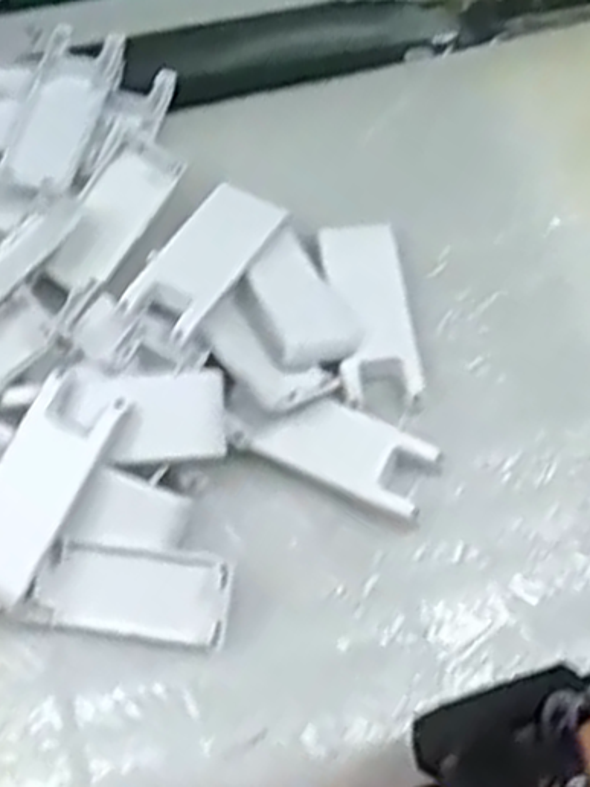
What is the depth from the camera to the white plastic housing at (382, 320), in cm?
58.7
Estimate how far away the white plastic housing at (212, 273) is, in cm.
57.4
